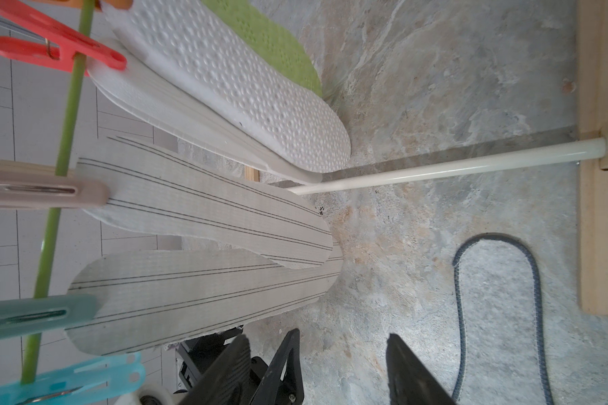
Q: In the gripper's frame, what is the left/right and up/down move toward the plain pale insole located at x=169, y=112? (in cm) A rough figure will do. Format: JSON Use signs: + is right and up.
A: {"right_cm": -10, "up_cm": 8}
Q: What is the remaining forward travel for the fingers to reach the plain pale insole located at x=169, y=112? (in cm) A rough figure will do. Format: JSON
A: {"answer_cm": 10}
